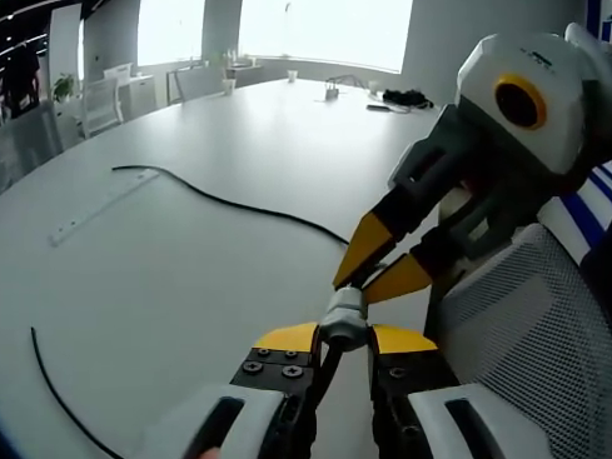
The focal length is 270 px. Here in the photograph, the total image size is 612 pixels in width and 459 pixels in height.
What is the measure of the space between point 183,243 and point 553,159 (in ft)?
1.375

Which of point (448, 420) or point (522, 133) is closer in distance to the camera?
point (448, 420)

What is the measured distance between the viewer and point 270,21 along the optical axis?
2261 mm

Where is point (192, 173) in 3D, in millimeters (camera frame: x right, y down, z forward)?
(-256, -118, 541)

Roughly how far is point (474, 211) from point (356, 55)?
8.711 feet

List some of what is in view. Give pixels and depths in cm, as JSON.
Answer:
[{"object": "gland", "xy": [342, 312], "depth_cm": 11.6}]

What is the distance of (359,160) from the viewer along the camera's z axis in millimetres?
626

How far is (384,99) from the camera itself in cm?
139.6

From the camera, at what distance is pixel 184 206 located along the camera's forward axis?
43.8 centimetres

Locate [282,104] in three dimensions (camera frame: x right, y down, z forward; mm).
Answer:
(-119, -552, 1085)

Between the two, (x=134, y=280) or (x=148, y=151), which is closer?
(x=134, y=280)

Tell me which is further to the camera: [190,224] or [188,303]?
[190,224]

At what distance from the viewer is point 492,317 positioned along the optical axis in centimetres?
21.0

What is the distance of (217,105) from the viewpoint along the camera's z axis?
1.060 m

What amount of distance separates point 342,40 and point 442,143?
2.679m

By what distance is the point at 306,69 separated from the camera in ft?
7.833

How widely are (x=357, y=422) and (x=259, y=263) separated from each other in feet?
0.750

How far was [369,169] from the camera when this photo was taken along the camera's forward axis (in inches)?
23.19
